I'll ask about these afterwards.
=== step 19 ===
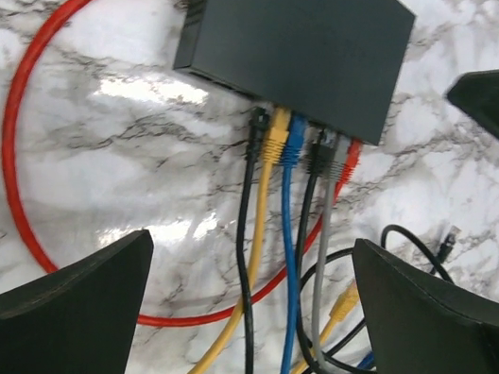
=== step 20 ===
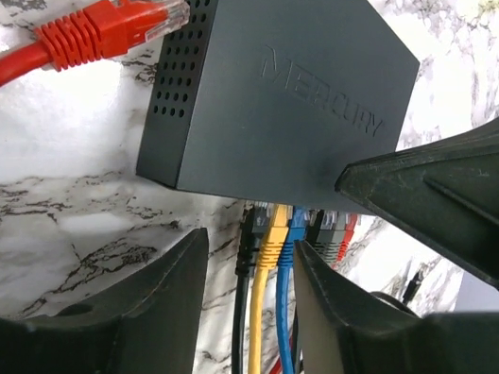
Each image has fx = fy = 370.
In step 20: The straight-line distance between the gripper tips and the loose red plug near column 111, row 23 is 9.1 cm.
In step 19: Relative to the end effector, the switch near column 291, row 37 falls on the right.
